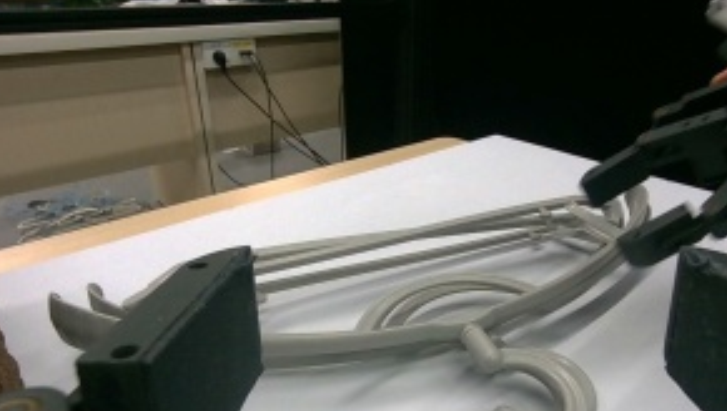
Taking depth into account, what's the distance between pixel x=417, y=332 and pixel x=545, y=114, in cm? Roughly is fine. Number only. 106
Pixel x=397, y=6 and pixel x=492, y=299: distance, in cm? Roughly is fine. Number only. 130
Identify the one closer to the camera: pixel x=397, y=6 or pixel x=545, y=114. pixel x=545, y=114
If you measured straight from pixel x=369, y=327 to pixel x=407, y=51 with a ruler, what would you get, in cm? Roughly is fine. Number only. 132
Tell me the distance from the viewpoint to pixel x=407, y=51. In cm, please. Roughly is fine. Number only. 154
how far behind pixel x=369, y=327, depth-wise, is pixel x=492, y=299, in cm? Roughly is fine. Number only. 5
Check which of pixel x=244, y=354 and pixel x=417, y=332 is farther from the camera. pixel x=417, y=332
